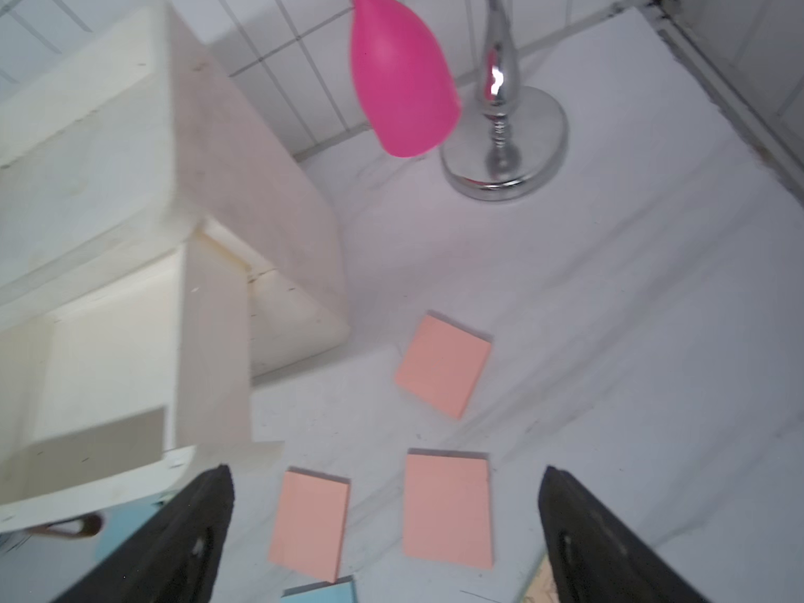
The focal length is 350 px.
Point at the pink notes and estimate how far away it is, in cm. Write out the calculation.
Pixel: (446, 510)
Endpoints: (403, 507), (490, 509)
Apparent size = √((490 - 403)² + (509 - 507)²) = 87 px
True size ≈ 7.9 cm
Depth = focal length · true size / apparent size = 350 · 7.9 / 87 = 31.8 cm
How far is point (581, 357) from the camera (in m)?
0.324
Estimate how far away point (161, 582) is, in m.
0.067
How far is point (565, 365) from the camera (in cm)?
32.6
